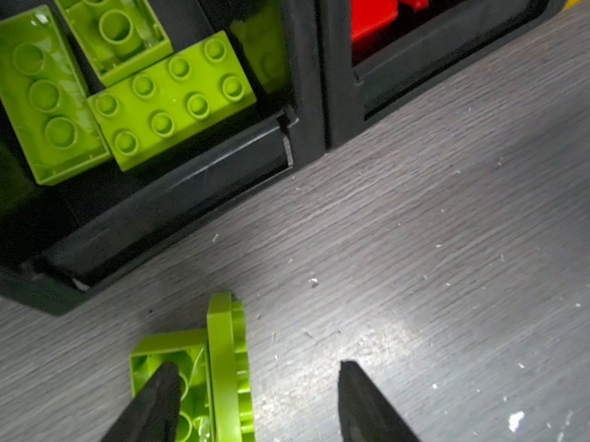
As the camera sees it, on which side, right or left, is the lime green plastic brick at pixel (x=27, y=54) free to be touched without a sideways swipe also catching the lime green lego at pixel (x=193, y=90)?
left
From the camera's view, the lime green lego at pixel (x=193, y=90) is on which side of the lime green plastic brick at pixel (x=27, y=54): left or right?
right
